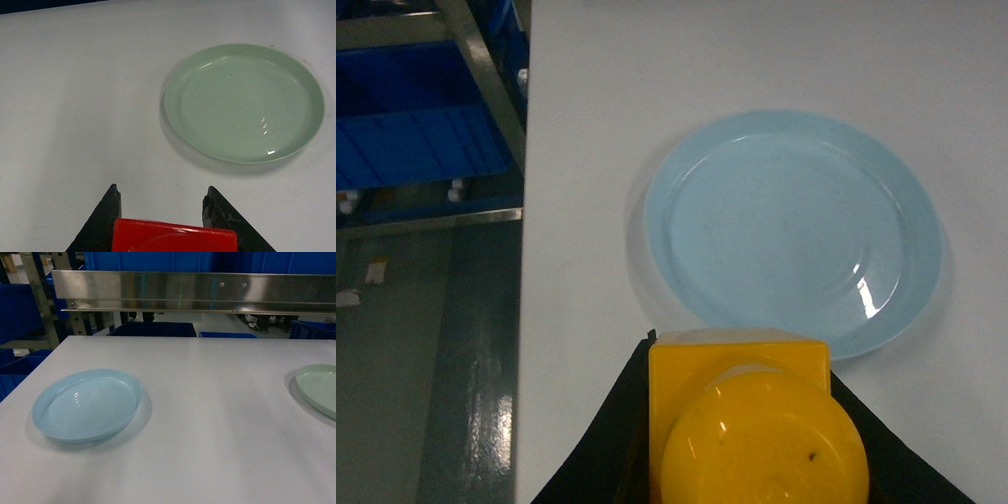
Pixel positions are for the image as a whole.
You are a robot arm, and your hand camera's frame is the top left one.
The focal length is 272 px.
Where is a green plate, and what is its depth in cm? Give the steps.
Pixel: (243, 103)
Endpoints: (163, 104), (324, 104)
Size in pixels = 324 − 163 = 161 px
Actual size ≈ 18.7 cm
Depth = focal length × actual size ÷ size in pixels = 272 × 18.7 ÷ 161 = 31.6 cm
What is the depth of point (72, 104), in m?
0.396
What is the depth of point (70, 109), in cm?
39.1
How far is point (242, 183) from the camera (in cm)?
29.0
